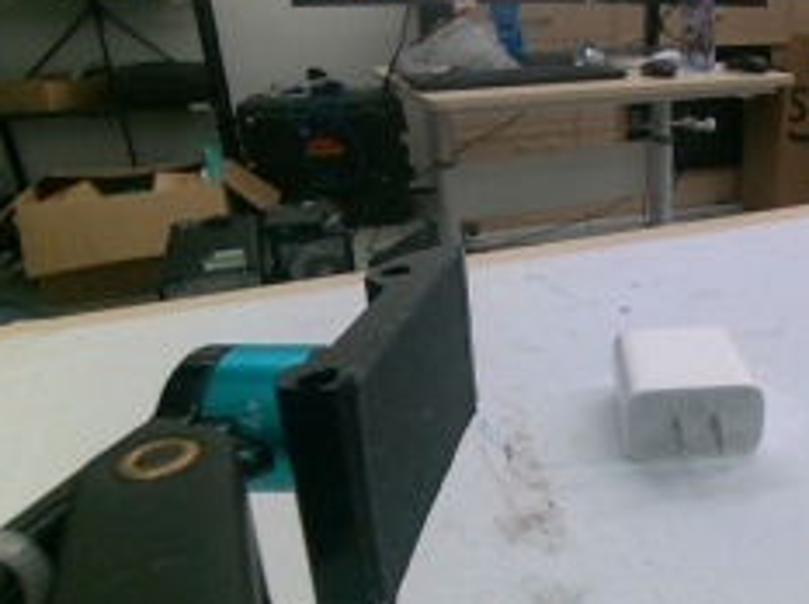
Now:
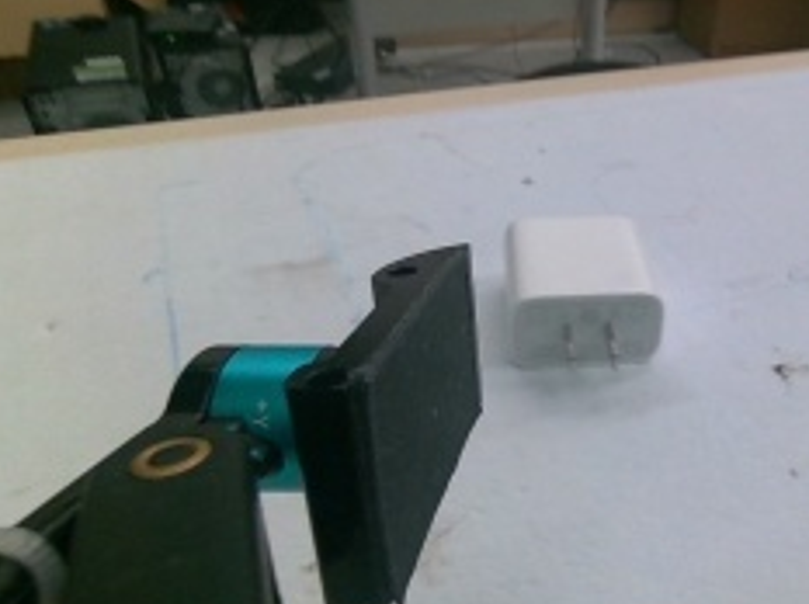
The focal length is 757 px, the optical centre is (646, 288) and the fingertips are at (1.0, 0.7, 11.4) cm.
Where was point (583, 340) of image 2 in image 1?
[692, 432]
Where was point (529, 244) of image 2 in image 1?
[634, 350]
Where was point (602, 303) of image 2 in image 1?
[707, 396]
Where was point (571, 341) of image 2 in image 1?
[680, 433]
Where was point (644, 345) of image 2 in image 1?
[748, 436]
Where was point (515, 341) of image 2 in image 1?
[630, 438]
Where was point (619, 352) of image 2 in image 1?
[726, 441]
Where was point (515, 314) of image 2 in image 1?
[628, 412]
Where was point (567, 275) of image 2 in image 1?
[672, 373]
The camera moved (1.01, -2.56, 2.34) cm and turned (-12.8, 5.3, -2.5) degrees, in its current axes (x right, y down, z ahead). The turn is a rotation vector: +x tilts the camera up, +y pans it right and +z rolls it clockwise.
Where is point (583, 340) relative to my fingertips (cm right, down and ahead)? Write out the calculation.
Match in image 1: (692, 432)
Lens distortion: small
Corrected for the turn = (692, 432) rotated by (12.8, -5.3, 2.5) degrees = (619, 261)
Disparity in y = 261 - 340 = -79 px
Pixels from centre = 261 - 288 = -27 px
Depth = (focal length × move down - pixels from centre × move ahead) / disparity = (757 × (-2.56) - (-27) × 2.34) / (-79) = (-1937.92 - (-63.18)) / (-79) = -1874.74 / (-79) = 23.7 cm
Right of the camera = (x - centre x) × depth / focal length = (583 - 646) × 23.7 / 757 = -2.0 cm
Down from the camera = (y - centre y) × depth / focal length = (340 - 288) × 23.7 / 757 = 1.6 cm
Offset = (right, down, depth) - fingertips = (-2.0, 1.6, 23.7) - (1.0, 0.7, 11.4) = (-3.0, 0.9, 12.3) cm
Would closing now pinch that exact spot? no
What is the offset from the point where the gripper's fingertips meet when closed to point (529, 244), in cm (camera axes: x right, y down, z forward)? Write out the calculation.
Match in image 1: (634, 350)
Lens distortion: small
Corrected for the turn = (634, 350) rotated by (12.8, -5.3, 2.5) degrees = (564, 178)
Disparity in y = 178 - 244 = -66 px
Pixels from centre = 178 - 288 = -110 px
Depth = (focal length × move down - pixels from centre × move ahead) / disparity = (757 × (-2.56) - (-110) × 2.34) / (-66) = (-1937.92 - (-257.4)) / (-66) = -1680.52 / (-66) = 25.5 cm
Right of the camera = (x - centre x) × depth / focal length = (529 - 646) × 25.5 / 757 = -3.9 cm
Down from the camera = (y - centre y) × depth / focal length = (244 - 288) × 25.5 / 757 = -1.5 cm
Offset = (right, down, depth) - fingertips = (-3.9, -1.5, 25.5) - (1.0, 0.7, 11.4) = (-4.9, -2.2, 14.1) cm
Would closing now pinch that exact spot? no
